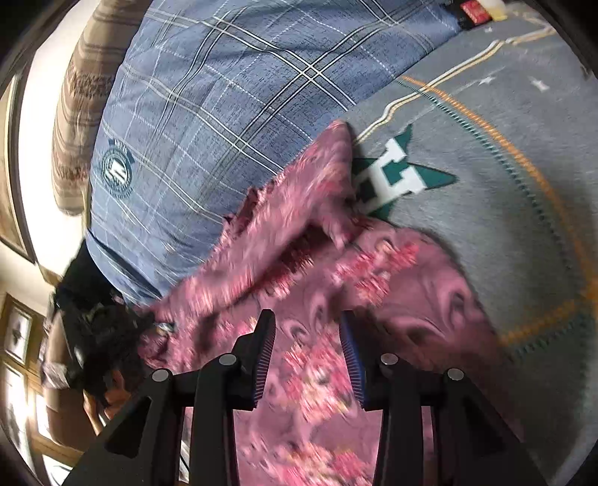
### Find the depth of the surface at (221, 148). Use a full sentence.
In this image, the depth of the surface at (221, 148) is roughly 12.9 inches.

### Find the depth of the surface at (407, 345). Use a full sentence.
In this image, the depth of the surface at (407, 345) is roughly 3.4 inches.

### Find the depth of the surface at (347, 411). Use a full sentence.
In this image, the depth of the surface at (347, 411) is roughly 3.4 inches.

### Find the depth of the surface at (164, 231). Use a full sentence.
In this image, the depth of the surface at (164, 231) is roughly 17.6 inches.

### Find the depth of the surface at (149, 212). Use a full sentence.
In this image, the depth of the surface at (149, 212) is roughly 16.6 inches.

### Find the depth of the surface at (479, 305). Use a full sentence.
In this image, the depth of the surface at (479, 305) is roughly 2.7 inches.

